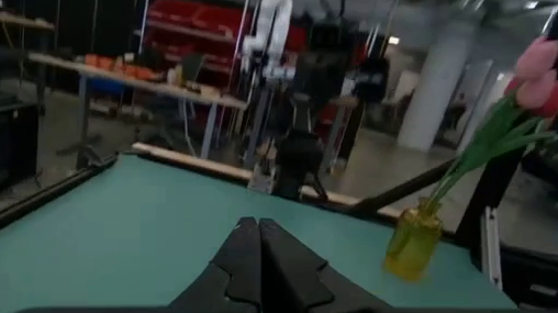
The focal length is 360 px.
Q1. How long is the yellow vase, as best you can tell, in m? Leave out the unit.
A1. 0.117

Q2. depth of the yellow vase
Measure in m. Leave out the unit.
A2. 0.541

